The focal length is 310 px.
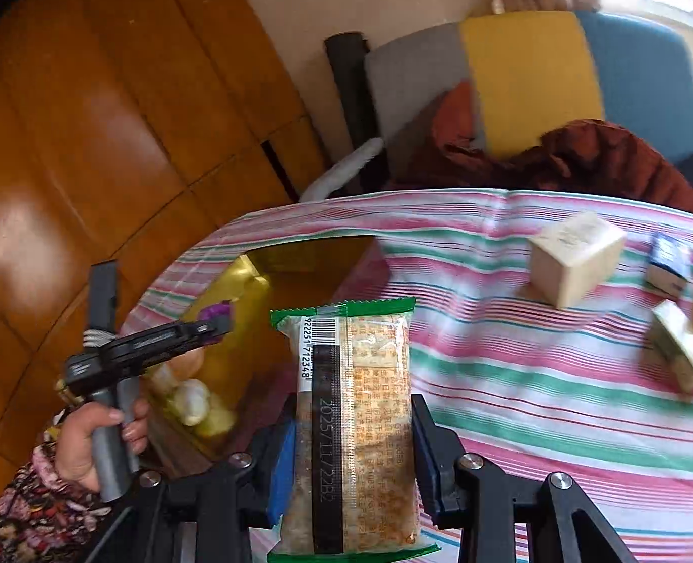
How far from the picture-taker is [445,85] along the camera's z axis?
31.08 inches

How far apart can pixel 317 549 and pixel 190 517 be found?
0.140ft

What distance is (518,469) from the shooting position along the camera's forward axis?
0.475 feet

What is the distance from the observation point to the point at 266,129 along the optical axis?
1.218 m

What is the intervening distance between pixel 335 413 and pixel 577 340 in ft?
0.696

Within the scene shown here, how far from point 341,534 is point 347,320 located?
0.078m

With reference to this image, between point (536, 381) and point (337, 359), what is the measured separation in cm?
16.8

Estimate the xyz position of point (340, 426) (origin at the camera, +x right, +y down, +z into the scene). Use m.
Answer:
(-0.002, 0.048, 0.094)

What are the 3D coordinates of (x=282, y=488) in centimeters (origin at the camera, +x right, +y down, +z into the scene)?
(-1.8, 5.7, 7.0)

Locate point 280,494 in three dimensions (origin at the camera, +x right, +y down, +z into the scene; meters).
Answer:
(-0.018, 0.056, 0.067)

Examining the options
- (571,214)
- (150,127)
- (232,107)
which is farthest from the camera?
(232,107)

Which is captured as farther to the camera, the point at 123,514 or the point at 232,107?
the point at 232,107

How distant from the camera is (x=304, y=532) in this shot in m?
0.073

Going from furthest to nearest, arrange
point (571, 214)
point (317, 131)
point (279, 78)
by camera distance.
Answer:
point (317, 131), point (279, 78), point (571, 214)

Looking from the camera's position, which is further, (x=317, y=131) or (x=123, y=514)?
(x=317, y=131)

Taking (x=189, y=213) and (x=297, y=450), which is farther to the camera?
(x=189, y=213)

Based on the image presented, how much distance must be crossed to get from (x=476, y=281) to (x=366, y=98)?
1.036 m

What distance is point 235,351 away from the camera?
373 mm

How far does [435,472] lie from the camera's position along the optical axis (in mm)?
67

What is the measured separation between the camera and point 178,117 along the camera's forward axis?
895 millimetres

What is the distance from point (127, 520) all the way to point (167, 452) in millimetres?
315

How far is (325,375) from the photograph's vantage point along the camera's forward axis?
0.104m

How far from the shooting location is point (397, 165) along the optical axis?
1.057m
